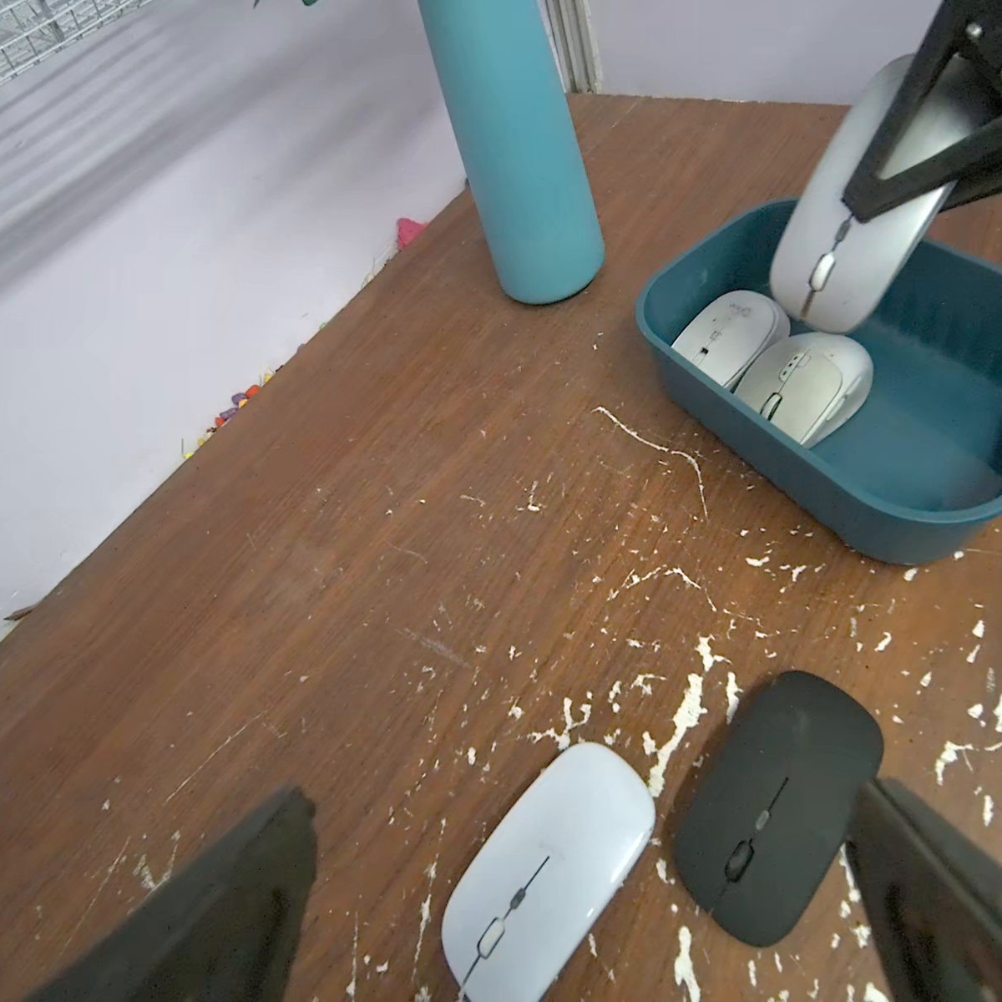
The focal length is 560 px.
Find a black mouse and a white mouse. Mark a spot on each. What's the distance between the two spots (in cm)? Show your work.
Black mouse: pixel (761, 832), depth: about 24.0 cm
White mouse: pixel (550, 867), depth: about 25.0 cm
Difference across the image: about 9.3 cm
Depth difference = 25.0 - 24.0 = 1.0 cm
Distance = sqrt(difference across the image^2 + depth difference^2) = sqrt(9.3^2 + 1.0^2) = 9.4 cm
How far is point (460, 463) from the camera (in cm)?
42.2
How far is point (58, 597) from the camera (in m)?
0.45
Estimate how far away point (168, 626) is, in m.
0.41
